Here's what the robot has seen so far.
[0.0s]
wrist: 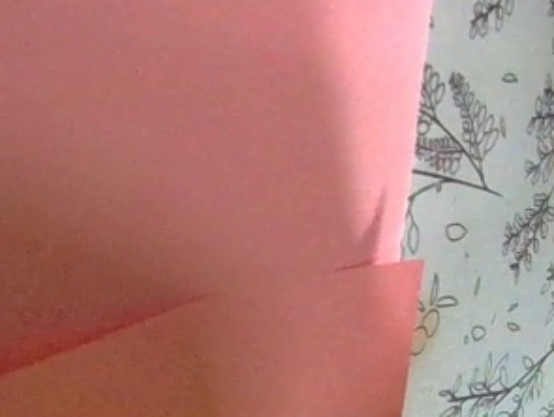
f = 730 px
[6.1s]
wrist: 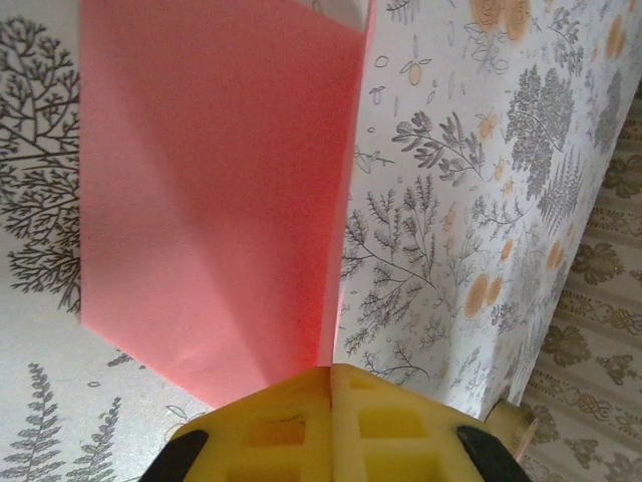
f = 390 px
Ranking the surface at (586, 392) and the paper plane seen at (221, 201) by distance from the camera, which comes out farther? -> The surface at (586, 392)
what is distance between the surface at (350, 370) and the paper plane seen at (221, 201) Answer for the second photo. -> 6.8 cm
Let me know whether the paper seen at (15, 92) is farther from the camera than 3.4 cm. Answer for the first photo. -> Yes
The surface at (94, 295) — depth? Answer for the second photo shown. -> 10.7 cm
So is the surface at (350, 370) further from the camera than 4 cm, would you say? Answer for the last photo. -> Yes
